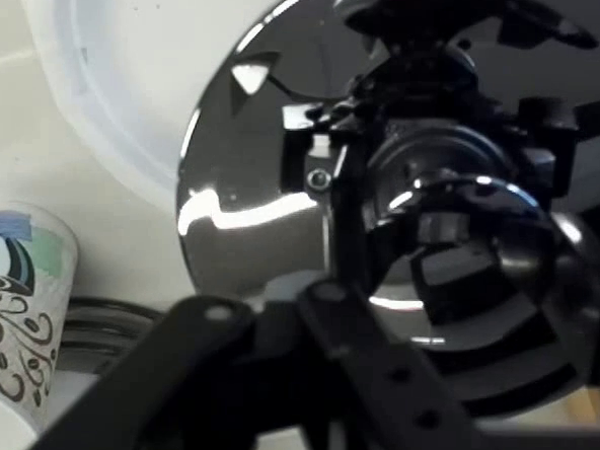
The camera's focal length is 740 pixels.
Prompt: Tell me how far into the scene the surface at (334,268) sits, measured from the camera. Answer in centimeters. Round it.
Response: Maybe 14 cm.

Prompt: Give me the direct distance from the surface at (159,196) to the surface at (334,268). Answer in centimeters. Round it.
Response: Approximately 21 cm.

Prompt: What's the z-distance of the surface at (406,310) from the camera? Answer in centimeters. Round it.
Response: It's about 18 cm away.

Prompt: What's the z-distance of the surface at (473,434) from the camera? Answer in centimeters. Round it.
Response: Its depth is about 9 cm.

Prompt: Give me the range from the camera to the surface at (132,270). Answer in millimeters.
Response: I'd estimate 408 mm.

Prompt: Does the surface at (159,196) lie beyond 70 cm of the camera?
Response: No.

